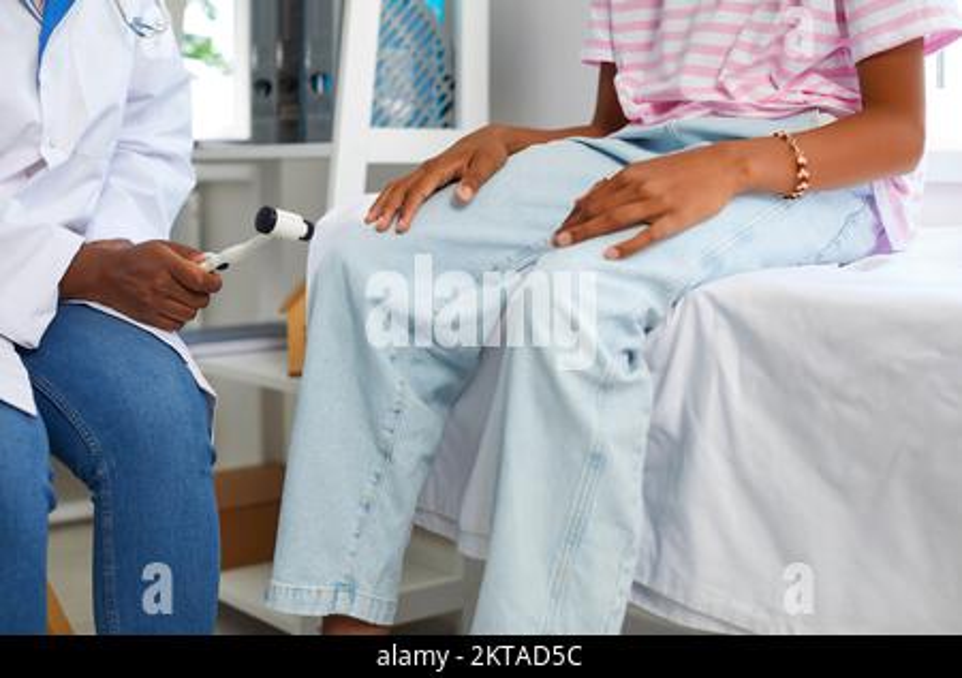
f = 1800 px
I need the width of the light blue jeans at x=533, y=392.

I'd say 41 centimetres.

From end to end, how long is the gold bracelet?

Best guess, 6 centimetres.

